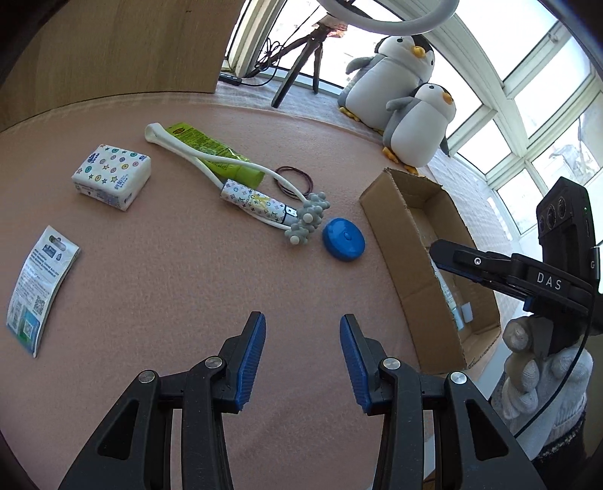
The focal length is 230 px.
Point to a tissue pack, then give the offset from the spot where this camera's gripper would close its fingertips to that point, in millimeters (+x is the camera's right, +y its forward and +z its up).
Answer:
(111, 175), offset (-169, 13, 107)

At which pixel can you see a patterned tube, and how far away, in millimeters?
(256,201), 216 millimeters

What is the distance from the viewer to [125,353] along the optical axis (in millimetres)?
121

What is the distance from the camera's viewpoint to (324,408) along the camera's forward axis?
0.16 metres

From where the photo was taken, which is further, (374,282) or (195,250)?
(374,282)

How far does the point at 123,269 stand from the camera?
146 millimetres

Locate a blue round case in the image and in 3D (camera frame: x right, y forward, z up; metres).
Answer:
(343, 244), at (0.042, 0.238, 0.013)

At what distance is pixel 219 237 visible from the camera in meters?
0.20

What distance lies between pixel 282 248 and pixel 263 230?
0.03m

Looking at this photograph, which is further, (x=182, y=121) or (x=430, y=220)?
(x=430, y=220)

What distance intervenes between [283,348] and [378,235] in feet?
0.60

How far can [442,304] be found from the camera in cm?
19.9

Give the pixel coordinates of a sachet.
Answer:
(38,286)

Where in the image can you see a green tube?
[211,150]

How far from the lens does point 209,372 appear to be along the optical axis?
0.07 metres

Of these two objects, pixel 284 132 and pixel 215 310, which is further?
pixel 284 132

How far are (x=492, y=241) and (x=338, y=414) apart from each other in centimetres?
76.6

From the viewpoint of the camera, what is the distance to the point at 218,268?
184mm

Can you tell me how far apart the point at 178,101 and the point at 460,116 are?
980 millimetres

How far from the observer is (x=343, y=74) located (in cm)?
45.4

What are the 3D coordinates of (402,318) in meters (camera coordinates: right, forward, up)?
(0.116, 0.245, -0.071)

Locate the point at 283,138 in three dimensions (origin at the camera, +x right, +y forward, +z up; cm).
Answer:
(-2.8, 30.5, 17.2)
